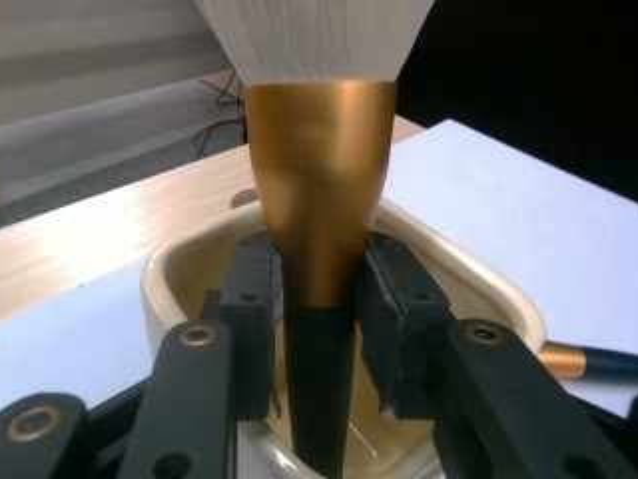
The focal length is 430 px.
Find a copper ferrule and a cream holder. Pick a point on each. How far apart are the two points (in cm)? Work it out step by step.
Copper ferrule: pixel (319, 124), depth ≈ 7.1 cm
Cream holder: pixel (381, 440), depth ≈ 18.3 cm
Gap across the image ≈ 11.0 cm
Depth gap = 18.3 - 7.1 = 11.2 cm
Total distance = √(gap across the image² + depth gap²) = √(11.0² + 11.2²) = 15.7 cm
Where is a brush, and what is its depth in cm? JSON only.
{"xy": [318, 52], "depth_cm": 6.8}
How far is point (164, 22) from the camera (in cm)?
137.5
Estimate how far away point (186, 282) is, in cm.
10.2
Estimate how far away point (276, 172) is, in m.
0.08
